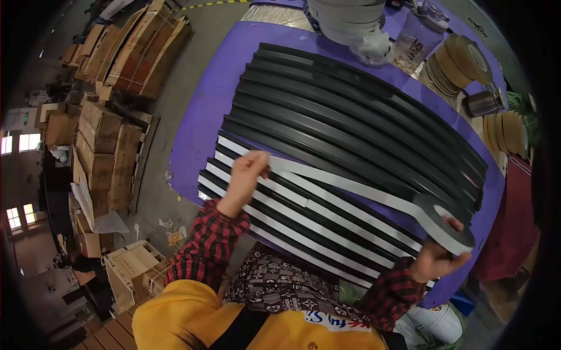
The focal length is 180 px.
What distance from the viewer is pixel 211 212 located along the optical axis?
310mm

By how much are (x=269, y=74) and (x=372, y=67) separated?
27.5cm

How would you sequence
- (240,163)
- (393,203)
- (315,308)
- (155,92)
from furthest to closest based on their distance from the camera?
(155,92)
(240,163)
(393,203)
(315,308)

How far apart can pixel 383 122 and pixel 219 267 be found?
47.5 cm

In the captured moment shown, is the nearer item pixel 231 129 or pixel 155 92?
pixel 231 129

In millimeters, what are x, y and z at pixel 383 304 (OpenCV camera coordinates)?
(202, 217, 223)

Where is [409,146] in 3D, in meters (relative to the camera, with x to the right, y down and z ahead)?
(0.322, -0.090, 0.322)

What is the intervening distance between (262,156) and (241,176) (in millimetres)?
53

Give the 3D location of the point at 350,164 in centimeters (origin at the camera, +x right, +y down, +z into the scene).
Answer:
(17.3, -4.5, 36.5)

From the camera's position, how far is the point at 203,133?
0.459 metres

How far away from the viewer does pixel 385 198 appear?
248 mm

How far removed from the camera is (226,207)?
31.3 cm

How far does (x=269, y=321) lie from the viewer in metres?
0.176

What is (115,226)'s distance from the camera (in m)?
1.341

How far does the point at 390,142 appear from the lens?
33.4cm

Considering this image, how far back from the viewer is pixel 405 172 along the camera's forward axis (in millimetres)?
328

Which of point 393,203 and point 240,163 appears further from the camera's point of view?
point 240,163

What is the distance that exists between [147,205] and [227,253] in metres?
1.679

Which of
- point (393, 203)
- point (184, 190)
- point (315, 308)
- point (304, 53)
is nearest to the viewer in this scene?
point (315, 308)

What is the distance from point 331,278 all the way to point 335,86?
0.566 meters

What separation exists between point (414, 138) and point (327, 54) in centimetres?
30.4

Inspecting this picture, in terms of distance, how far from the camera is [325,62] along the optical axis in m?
0.364

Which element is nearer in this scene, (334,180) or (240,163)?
(334,180)
